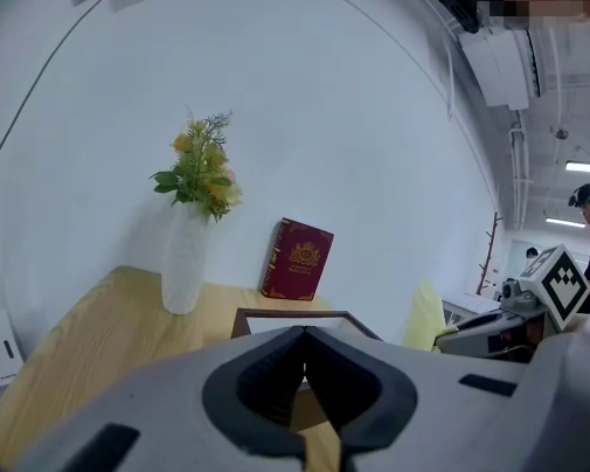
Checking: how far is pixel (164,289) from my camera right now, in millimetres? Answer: about 266 millimetres
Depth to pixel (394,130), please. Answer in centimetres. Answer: about 62.7 centimetres
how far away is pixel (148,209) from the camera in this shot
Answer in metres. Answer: about 0.354 metres
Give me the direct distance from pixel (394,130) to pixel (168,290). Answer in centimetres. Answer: about 91.9 centimetres
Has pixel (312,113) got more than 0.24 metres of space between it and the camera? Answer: yes
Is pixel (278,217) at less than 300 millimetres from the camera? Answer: no
